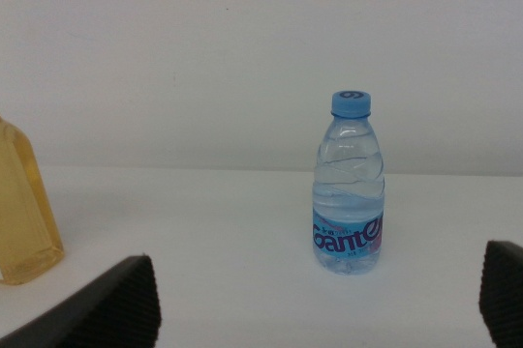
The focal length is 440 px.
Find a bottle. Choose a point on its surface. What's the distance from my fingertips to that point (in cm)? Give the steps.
Where the fingertips would meet: at (324, 294), depth ≈ 11.9 cm
Bottle: at (348, 185), depth ≈ 34.9 cm
Ahead = object depth − fingertip depth = 34.9 − 11.9 = 23.0 cm
Right of the fingertips ≈ 3.3 cm
Down from the fingertips ≈ -2.5 cm
Total distance = √(ahead² + right² + down²) = √(23.0² + 3.3² + (-2.5)²) = 23.4 cm
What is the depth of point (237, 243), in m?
0.450
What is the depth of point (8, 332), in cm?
34.8
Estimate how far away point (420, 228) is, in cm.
47.1
